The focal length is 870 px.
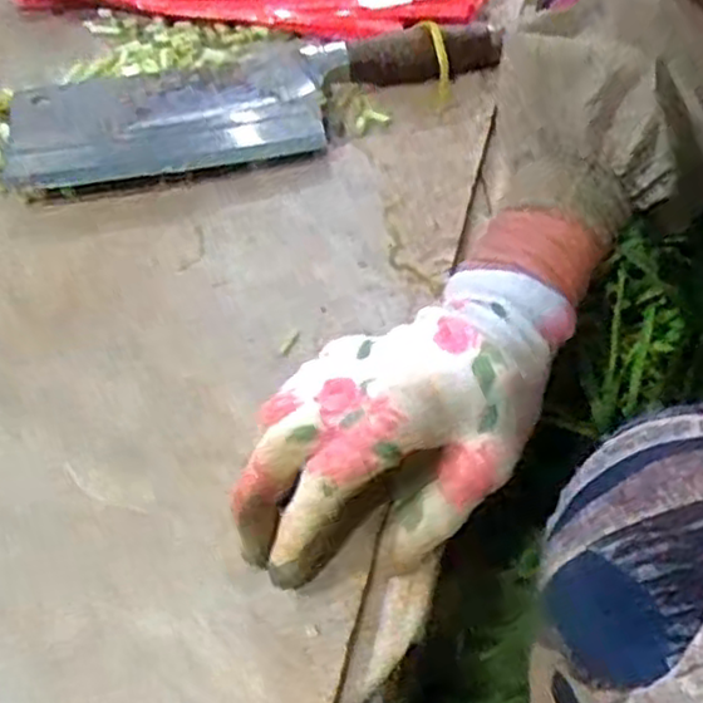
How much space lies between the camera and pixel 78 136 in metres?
0.50

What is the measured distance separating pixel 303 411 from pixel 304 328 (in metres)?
0.10

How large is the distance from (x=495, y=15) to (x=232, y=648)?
0.45 meters

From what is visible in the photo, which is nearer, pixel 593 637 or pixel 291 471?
pixel 593 637

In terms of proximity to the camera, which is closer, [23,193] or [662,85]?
[662,85]

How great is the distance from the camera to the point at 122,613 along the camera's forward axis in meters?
0.35

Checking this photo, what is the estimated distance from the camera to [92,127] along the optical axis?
506 mm

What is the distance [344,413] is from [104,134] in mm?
266

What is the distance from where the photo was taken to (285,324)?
43.7 cm

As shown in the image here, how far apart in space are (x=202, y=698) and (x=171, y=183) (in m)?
0.29

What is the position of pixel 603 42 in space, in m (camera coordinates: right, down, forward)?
(0.104, -0.128, 0.358)

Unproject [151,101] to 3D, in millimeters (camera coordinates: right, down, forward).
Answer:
(-118, -147, 517)

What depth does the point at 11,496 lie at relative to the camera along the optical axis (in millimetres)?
381

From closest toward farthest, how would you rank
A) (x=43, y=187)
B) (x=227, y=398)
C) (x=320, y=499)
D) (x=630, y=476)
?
(x=630, y=476) → (x=320, y=499) → (x=227, y=398) → (x=43, y=187)

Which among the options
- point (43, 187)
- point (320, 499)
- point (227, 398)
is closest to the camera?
point (320, 499)

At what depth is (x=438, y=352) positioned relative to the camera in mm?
345

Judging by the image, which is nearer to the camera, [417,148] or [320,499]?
[320,499]

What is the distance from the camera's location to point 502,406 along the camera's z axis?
343 mm

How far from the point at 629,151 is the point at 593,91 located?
0.03 meters

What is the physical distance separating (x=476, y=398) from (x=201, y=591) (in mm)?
134

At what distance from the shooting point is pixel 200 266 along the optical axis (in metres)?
0.46

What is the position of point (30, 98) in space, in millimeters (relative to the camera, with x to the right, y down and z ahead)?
(-188, -149, 519)

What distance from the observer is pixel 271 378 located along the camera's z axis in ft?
1.37
